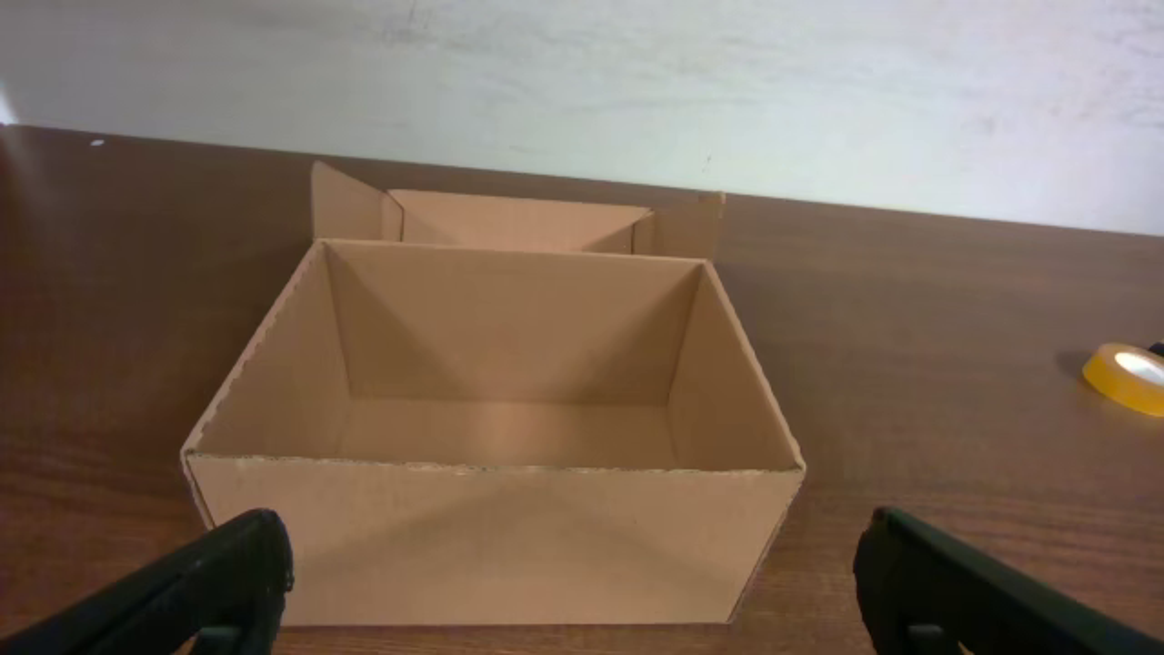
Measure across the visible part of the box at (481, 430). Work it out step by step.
Actual size ≈ 18.7 cm
Endpoints: (193, 432), (786, 429)
Size in pixels = √((786 − 193)² + (432 − 429)²) = 593 px
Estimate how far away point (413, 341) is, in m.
0.311
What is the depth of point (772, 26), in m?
0.524
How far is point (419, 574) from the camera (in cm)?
20.9
